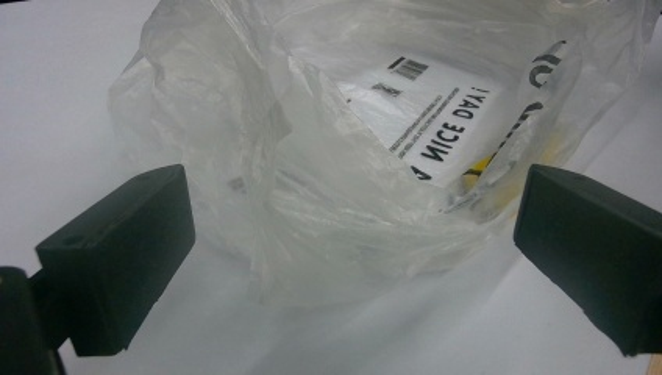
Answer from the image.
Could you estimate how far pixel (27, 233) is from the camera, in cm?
15.0 cm.
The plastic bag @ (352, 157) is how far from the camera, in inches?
5.4 in.
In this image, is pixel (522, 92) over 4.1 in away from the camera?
Yes.
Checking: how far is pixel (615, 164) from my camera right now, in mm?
236 mm.
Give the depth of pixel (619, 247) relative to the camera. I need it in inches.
2.5 in.
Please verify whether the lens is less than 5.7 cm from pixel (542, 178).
No.
